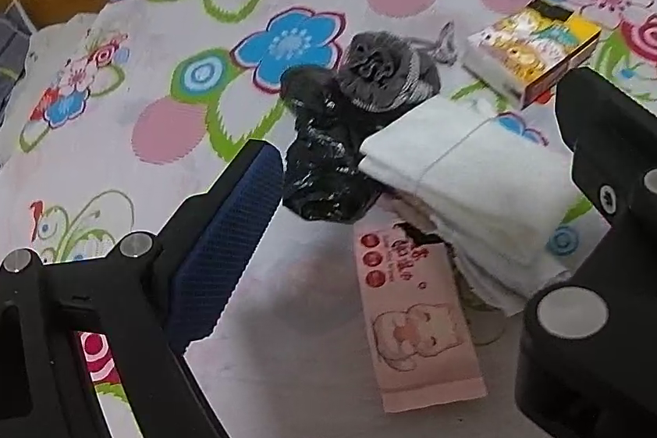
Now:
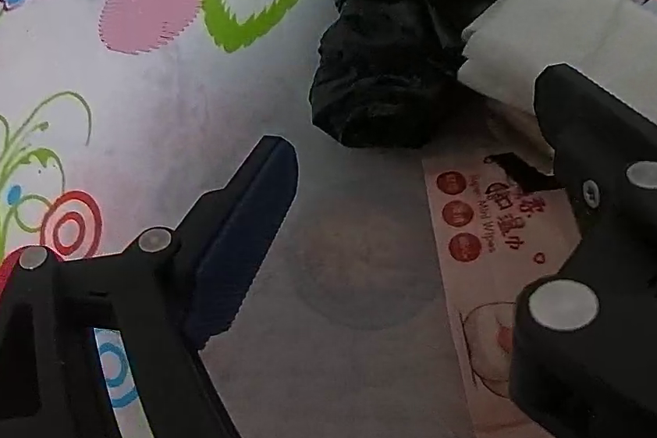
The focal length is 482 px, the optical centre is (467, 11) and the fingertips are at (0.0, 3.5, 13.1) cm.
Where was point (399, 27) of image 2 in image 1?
[333, 145]
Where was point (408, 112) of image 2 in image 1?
[341, 198]
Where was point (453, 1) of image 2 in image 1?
[369, 127]
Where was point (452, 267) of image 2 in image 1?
[367, 291]
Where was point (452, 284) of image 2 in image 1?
[367, 302]
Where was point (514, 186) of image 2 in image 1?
[410, 241]
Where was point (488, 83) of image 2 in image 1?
[388, 178]
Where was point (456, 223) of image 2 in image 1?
[371, 264]
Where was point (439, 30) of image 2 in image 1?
[358, 145]
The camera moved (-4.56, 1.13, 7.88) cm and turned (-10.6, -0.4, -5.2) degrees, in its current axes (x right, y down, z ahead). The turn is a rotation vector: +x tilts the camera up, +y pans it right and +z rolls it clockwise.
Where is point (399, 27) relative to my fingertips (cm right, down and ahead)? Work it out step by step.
Same point in image 1: (333, 145)
Lens distortion: too large to triangulate
Depth by eye ≈ 14.3 cm
Right of the camera = (x − centre x) × depth / focal length = (399 − 467) × 14.3 / 482 = -2.0 cm
Down from the camera = (y − centre y) × depth / focal length = (27 − 11) × 14.3 / 482 = 0.5 cm
From the fingertips = (right, down, depth) − fingertips = (-2.0, 0.5, 14.3) − (0.0, 3.5, 13.1) = (-2.0, -3.0, 1.2) cm
Between the fingers? no
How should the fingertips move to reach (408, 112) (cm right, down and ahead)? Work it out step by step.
Same point in image 1: (341, 198)
Lens distortion: too large to triangulate
Depth by eye ≈ 13.2 cm
Right of the camera = (x − centre x) × depth / focal length = (408 − 467) × 13.2 / 482 = -1.6 cm
Down from the camera = (y − centre y) × depth / focal length = (112 − 11) × 13.2 / 482 = 2.8 cm
From the fingertips = (right, down, depth) − fingertips = (-1.6, 2.8, 13.2) − (0.0, 3.5, 13.1) = (-1.6, -0.7, 0.1) cm
Between the fingers? yes
